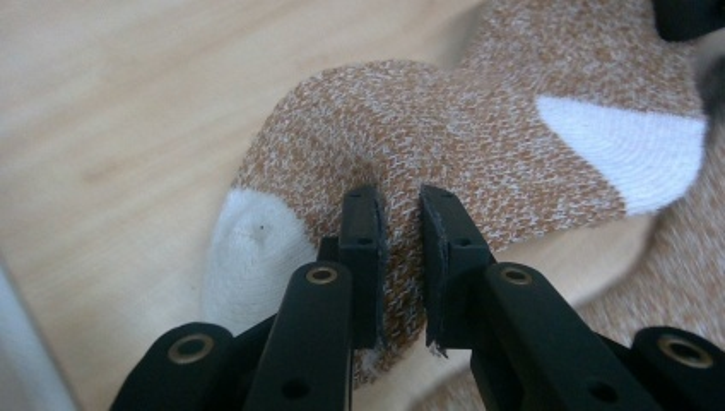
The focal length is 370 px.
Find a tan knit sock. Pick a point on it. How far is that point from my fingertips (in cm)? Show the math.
Where the fingertips would meet: at (394, 230), depth ≈ 11.4 cm
Tan knit sock: at (553, 131), depth ≈ 13.6 cm
Forward = object depth - fingertip depth = 13.6 - 11.4 = 2.2 cm
Right of the fingertips ≈ 6.1 cm
Down from the fingertips ≈ -3.5 cm
Distance = sqrt(forward^2 + right^2 + down^2) = sqrt(2.2^2 + 6.1^2 + (-3.5)^2) = 7.4 cm
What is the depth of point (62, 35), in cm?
20.9
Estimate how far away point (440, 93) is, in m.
0.135
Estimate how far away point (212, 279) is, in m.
0.133
